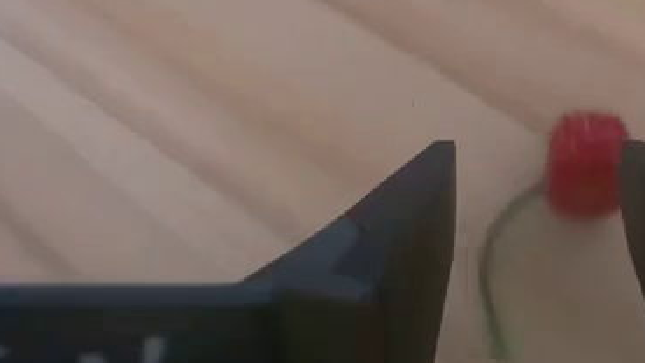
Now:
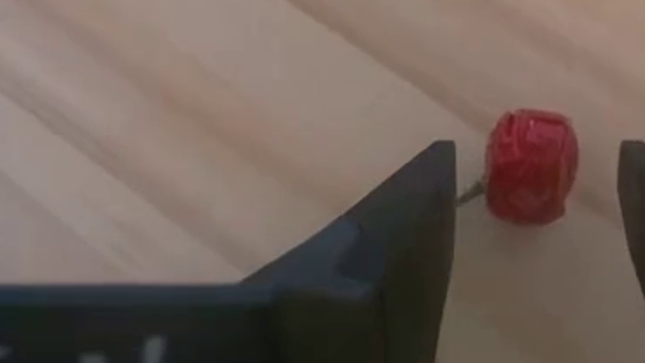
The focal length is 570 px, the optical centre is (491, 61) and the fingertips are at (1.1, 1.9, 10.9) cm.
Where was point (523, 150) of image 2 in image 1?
[579, 149]
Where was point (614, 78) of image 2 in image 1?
out of view
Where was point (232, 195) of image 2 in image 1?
[306, 196]
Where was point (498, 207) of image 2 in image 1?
[557, 203]
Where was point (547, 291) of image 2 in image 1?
[606, 283]
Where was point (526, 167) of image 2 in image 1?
[583, 165]
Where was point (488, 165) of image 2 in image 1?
[547, 165]
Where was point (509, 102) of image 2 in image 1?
[563, 105]
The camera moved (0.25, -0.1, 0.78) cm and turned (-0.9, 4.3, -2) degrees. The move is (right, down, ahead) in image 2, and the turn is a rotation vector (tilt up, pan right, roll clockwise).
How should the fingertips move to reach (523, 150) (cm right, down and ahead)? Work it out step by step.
Same point in image 1: (579, 149)
Lens distortion: small, but there's too little parallax to triangulate reliably
Estimated depth ~ 11.7 cm
Right of the camera = (x - centre x) * depth / focal length = (523 - 491) * 11.7 / 570 = 0.7 cm
Down from the camera = (y - centre y) * depth / focal length = (150 - 61) * 11.7 / 570 = 1.8 cm
Offset = (right, down, depth) - fingertips = (0.7, 1.8, 11.7) - (1.1, 1.9, 10.9) = (-0.4, -0.1, 0.8) cm
Between the fingers? maybe
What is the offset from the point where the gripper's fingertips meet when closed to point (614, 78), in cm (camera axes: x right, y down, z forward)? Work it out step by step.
Same point in image 1: out of view, so can't triangulate
Estimated depth ~ 14.2 cm
Right of the camera = (x - centre x) * depth / focal length = (614 - 491) * 14.2 / 570 = 3.1 cm
Down from the camera = (y - centre y) * depth / focal length = (78 - 61) * 14.2 / 570 = 0.4 cm
Offset = (right, down, depth) - fingertips = (3.1, 0.4, 14.2) - (1.1, 1.9, 10.9) = (2.0, -1.5, 3.3) cm
Between the fingers? no
